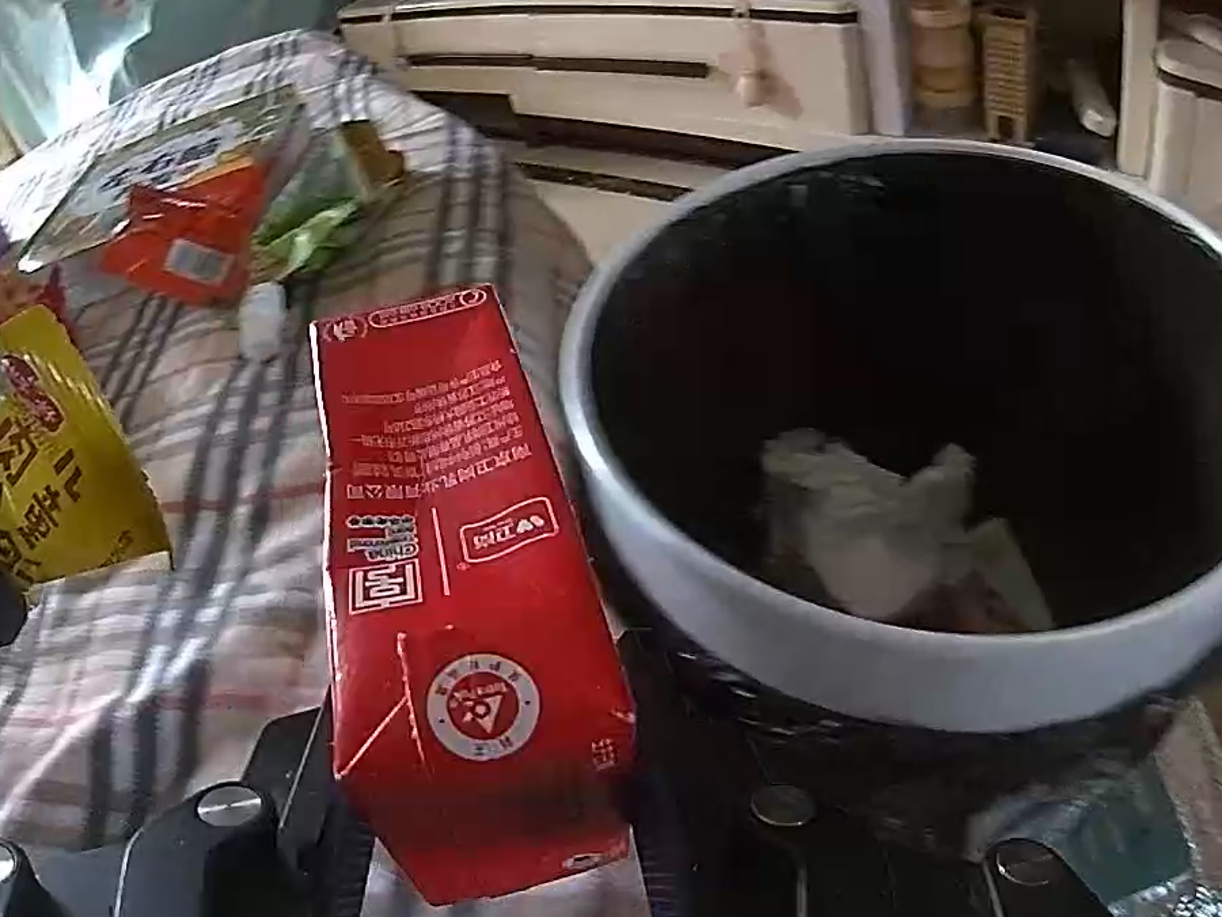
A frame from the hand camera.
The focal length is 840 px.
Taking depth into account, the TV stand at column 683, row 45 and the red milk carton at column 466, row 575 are 123.8 centimetres apart.
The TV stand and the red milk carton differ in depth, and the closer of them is the red milk carton.
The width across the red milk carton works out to 2.9 centimetres.
